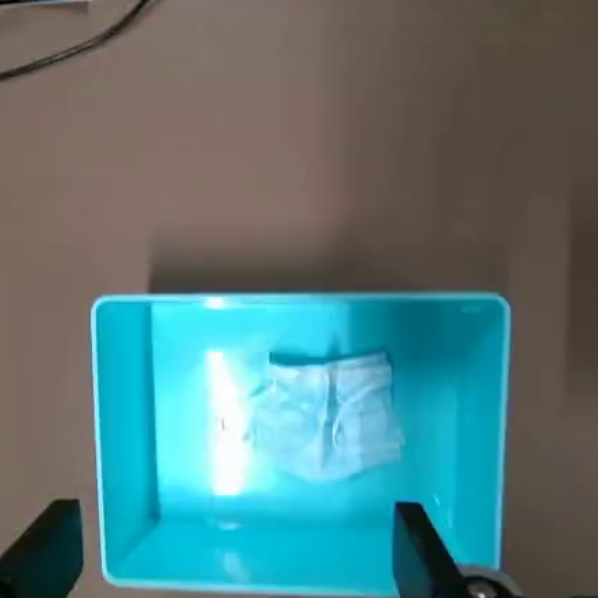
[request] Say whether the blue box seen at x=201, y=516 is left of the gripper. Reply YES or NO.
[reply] YES
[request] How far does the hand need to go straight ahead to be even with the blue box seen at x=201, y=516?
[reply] 35.9 centimeters
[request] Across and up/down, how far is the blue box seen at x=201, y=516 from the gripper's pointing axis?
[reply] 6.6 centimeters to the left; 17.6 centimeters down
